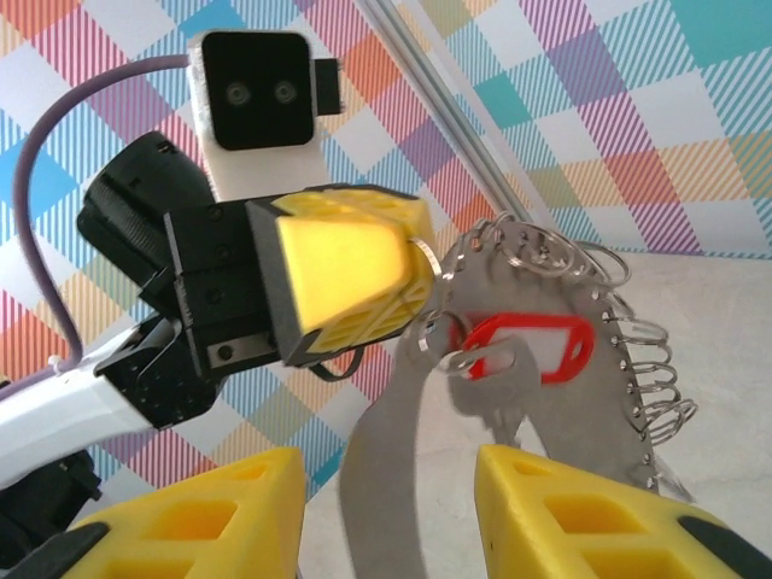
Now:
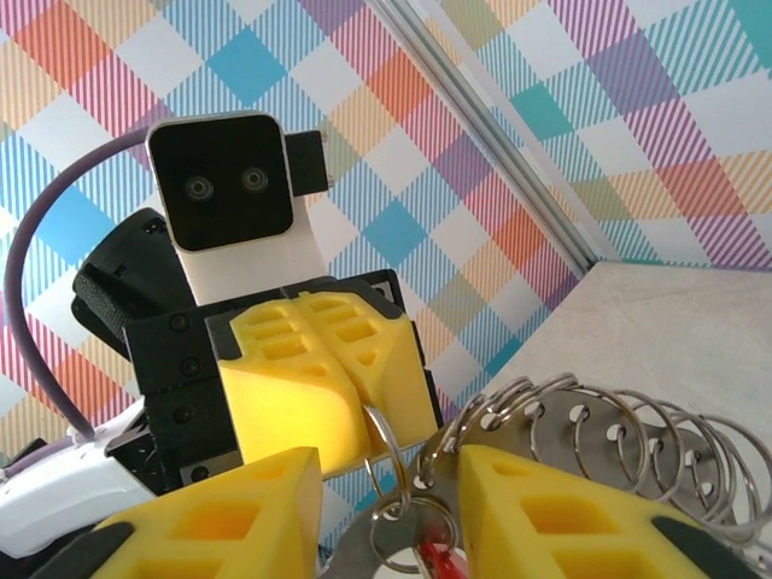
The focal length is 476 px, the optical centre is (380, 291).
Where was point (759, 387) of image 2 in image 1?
[684, 351]
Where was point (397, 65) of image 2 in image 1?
[368, 48]
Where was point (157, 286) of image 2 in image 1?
[165, 201]
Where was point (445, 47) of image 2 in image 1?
[415, 33]
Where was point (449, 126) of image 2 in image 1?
[415, 110]
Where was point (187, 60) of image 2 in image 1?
[159, 22]
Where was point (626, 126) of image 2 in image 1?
[579, 116]
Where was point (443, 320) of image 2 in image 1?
hidden
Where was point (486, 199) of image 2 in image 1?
[448, 183]
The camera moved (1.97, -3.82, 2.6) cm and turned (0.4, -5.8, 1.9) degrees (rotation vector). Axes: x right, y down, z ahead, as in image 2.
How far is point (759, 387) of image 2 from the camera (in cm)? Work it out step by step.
Match in image 1: (684, 351)
Lens distortion: small
Corrected for the turn = (684, 351) rotated by (-0.4, 5.8, -1.9) degrees = (759, 347)
Shift in y = 347 - 387 = -40 px
Pixels from centre = 347 - 291 = 56 px
Depth = (focal length × move down - pixels from centre × move ahead) / shift = (476 × (-3.82) - 56 × 2.6) / (-40) = (-1818.32 - 145.6) / (-40) = -1963.92 / (-40) = 49.1 cm
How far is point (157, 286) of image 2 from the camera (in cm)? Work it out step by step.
Match in image 1: (165, 201)
Lens distortion: small
Corrected for the turn = (165, 201) rotated by (-0.4, 5.8, -1.9) degrees = (218, 214)
Shift in y = 214 - 286 = -72 px
Pixels from centre = 214 - 291 = -77 px
Depth = (focal length × move down - pixels from centre × move ahead) / shift = (476 × (-3.82) - (-77) × 2.6) / (-72) = (-1818.32 - (-200.2)) / (-72) = -1618.12 / (-72) = 22.5 cm
